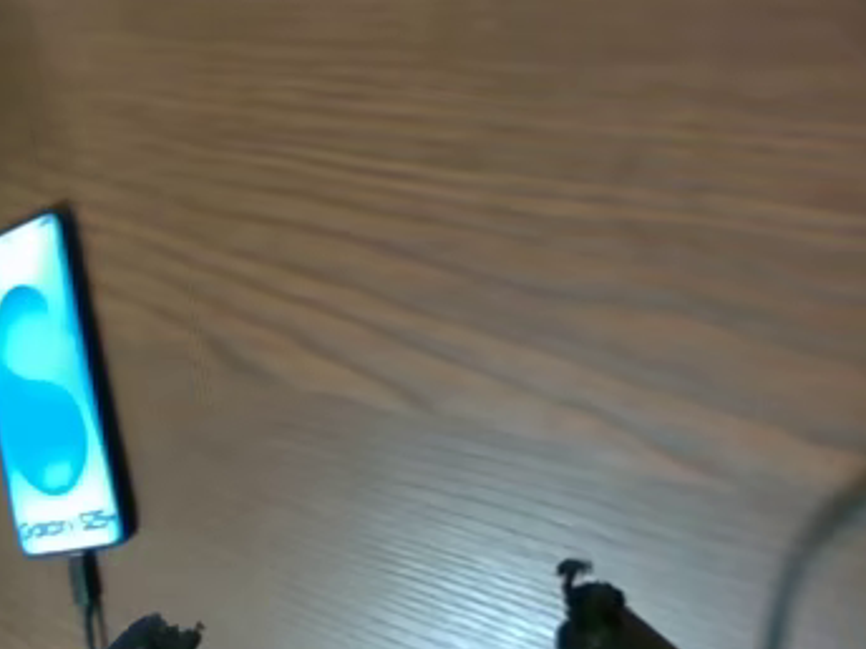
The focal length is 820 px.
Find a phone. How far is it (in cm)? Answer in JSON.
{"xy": [39, 345], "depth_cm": 38.3}
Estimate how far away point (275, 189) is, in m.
0.324
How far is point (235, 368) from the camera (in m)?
0.339
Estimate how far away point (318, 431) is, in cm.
32.2
